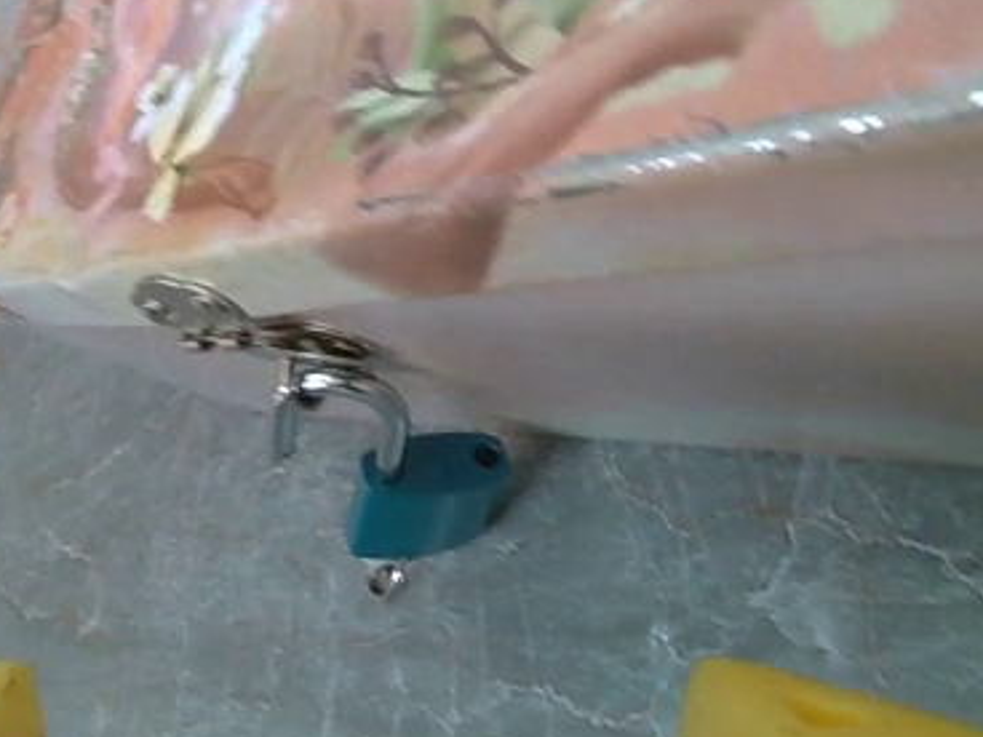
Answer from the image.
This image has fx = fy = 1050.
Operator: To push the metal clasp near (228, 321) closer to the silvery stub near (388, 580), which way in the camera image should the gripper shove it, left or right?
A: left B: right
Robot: B
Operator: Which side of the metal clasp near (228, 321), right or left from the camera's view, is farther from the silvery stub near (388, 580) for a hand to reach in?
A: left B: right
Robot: A
